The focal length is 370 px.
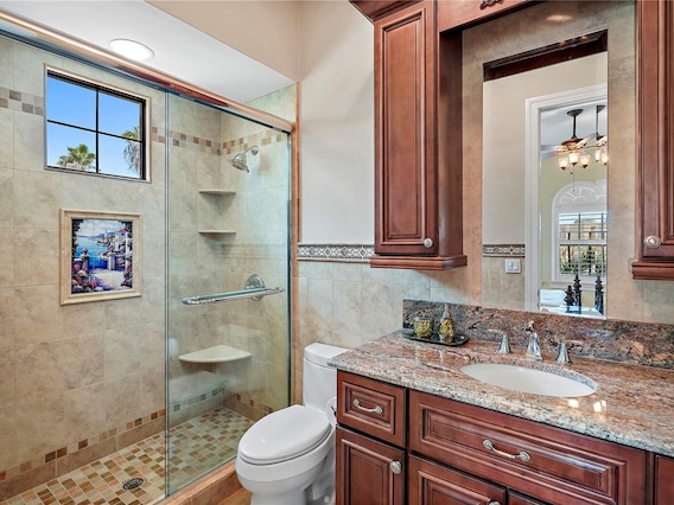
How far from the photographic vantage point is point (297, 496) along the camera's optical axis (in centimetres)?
168

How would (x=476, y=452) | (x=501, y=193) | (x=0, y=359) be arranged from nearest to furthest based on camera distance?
(x=476, y=452) → (x=501, y=193) → (x=0, y=359)

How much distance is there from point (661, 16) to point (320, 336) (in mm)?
1983

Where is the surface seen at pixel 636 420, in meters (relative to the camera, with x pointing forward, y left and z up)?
(0.95, -0.77, -0.43)

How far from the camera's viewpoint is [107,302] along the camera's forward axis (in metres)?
2.34

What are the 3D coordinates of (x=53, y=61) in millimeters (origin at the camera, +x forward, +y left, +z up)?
(2085, 1557, 1056)

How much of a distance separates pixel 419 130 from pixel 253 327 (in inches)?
59.0

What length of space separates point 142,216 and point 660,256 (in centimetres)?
265

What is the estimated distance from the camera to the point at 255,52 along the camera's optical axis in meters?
2.09

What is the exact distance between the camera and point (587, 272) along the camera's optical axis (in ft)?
4.64

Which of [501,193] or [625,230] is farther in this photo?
[501,193]

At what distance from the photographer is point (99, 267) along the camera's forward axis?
90.9 inches

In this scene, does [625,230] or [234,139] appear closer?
[625,230]

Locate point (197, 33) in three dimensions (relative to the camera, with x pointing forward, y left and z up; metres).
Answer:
(1.85, 0.68, 1.08)

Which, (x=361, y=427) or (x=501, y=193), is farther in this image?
(x=501, y=193)

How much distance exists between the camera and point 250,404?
229cm

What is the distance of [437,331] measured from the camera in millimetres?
1744

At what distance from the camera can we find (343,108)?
84.3 inches

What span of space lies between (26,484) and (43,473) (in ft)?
0.25

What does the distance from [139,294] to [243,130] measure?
4.18 ft

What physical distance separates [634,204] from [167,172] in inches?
82.3

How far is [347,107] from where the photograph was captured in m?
2.13

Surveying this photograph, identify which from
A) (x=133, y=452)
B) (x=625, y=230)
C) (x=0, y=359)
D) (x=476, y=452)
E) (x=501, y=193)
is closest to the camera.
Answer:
(x=476, y=452)
